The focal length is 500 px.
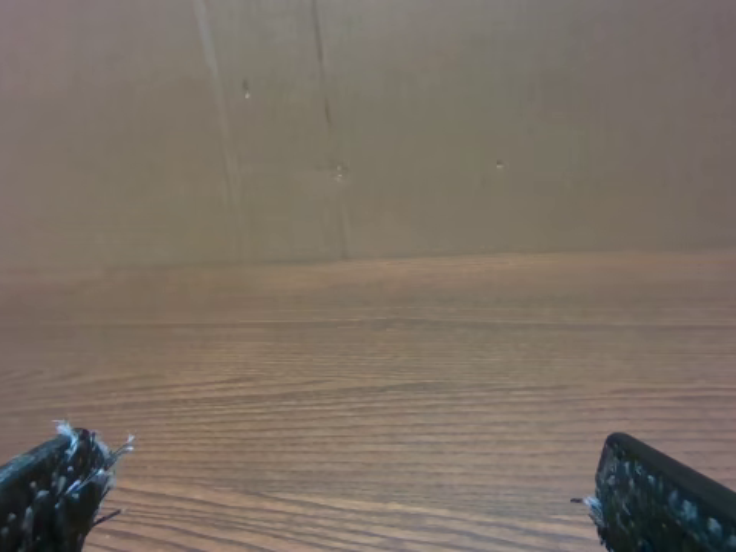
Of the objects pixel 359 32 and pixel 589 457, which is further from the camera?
pixel 359 32

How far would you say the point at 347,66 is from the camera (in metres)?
0.564

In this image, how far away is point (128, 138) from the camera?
653 mm

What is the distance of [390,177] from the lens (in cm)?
60.8

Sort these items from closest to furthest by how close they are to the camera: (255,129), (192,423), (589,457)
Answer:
(589,457), (192,423), (255,129)

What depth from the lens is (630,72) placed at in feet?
1.688

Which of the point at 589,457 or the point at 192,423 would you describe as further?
the point at 192,423

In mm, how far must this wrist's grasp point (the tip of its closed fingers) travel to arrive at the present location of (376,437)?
278

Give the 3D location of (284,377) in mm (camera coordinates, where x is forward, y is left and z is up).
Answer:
(440, 74, -90)

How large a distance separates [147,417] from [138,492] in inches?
3.31

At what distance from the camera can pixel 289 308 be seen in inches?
21.98

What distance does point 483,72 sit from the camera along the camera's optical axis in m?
0.540

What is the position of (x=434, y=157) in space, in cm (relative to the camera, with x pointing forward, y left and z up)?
(58.8, -7.8, 14.0)

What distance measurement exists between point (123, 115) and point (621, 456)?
70.4 cm

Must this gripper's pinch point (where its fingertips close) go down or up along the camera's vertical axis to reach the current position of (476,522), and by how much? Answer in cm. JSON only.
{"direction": "down", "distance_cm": 10.8}

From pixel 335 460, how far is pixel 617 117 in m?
0.456

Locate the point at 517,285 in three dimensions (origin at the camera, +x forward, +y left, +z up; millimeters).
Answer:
(542, -162, -11)

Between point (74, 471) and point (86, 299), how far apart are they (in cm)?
65.6

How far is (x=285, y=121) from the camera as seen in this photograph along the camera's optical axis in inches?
23.79

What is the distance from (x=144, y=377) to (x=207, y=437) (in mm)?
126

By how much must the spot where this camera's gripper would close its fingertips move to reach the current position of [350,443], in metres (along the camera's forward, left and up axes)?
(0.263, 0.010, -0.086)

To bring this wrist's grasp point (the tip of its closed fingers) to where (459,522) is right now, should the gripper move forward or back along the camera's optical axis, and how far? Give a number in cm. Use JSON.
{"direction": "forward", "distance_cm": 19.5}

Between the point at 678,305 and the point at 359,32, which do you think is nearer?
the point at 678,305

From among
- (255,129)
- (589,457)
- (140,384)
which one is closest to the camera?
(589,457)

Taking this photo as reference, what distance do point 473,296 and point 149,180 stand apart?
18.15 inches

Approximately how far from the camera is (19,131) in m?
0.680

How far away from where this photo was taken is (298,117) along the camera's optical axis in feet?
1.967
